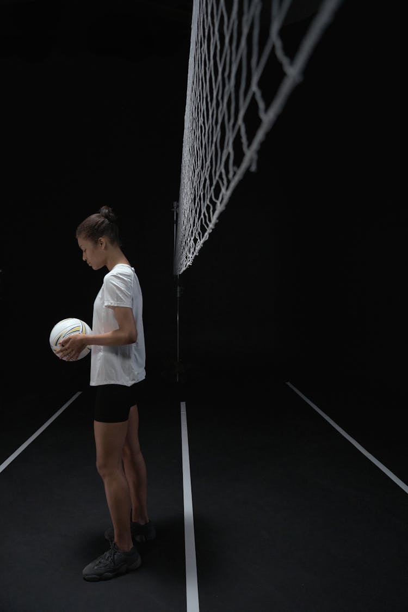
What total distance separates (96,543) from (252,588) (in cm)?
73

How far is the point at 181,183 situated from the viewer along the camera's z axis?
3.81m

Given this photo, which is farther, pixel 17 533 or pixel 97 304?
pixel 17 533

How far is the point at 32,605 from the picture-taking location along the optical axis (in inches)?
63.7

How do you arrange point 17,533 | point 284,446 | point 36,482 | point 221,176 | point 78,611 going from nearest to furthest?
point 78,611, point 17,533, point 36,482, point 284,446, point 221,176

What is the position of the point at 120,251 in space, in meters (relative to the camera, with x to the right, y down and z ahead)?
(-0.34, -0.22, 1.89)

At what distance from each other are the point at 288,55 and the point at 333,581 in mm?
5909

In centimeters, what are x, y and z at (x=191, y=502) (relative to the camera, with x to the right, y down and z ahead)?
(-7, 105, 245)

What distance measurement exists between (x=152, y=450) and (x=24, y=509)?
3.42 ft

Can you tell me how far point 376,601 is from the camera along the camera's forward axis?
1.65 meters

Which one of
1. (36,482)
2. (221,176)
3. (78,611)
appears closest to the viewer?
(78,611)

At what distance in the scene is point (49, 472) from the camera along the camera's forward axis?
9.18ft

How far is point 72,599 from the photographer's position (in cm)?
165

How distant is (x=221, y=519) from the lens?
2.27m

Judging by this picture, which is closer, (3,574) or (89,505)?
(3,574)

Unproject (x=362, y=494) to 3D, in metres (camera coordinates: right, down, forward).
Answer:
(0.88, 1.04, 2.54)

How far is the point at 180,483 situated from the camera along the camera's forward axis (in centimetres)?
268

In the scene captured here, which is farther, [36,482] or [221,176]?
[221,176]

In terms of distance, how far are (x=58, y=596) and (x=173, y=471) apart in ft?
4.00

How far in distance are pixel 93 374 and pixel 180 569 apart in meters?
0.88

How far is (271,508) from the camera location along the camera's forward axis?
7.79ft

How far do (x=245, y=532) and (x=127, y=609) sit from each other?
0.71 meters

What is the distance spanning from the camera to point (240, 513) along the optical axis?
7.66 feet
